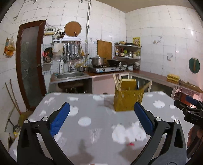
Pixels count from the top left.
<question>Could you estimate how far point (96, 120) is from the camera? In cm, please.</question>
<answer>33.8 centimetres</answer>
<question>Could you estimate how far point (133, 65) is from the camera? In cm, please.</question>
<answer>206.0 centimetres</answer>
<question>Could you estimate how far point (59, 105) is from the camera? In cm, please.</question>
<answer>41.9 centimetres</answer>
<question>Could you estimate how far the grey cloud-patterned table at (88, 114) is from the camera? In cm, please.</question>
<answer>38.0 centimetres</answer>
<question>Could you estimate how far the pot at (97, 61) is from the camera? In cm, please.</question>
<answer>138.8 centimetres</answer>
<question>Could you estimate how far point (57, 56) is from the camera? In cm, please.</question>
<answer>128.7 centimetres</answer>
